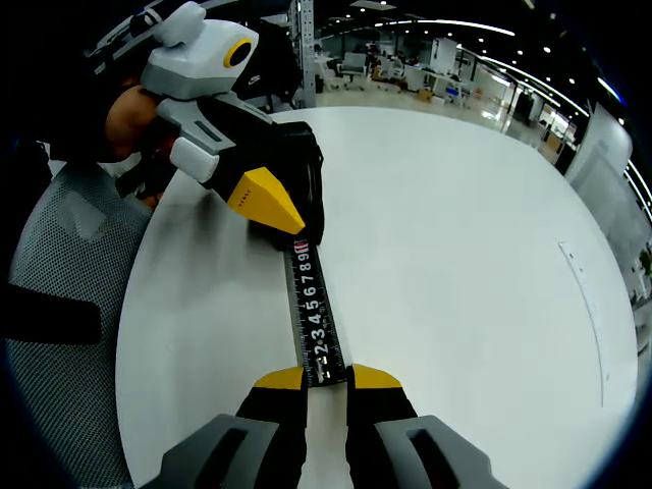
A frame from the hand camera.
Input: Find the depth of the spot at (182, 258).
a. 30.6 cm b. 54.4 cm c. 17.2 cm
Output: c.
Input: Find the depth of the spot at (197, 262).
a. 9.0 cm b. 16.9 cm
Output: b.
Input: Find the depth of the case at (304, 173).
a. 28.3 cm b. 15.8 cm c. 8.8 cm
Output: b.
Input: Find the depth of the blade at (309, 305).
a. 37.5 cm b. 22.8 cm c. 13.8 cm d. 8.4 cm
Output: c.
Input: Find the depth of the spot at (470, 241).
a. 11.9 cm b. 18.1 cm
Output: b.
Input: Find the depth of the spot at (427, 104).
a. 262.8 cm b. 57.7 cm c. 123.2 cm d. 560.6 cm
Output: a.
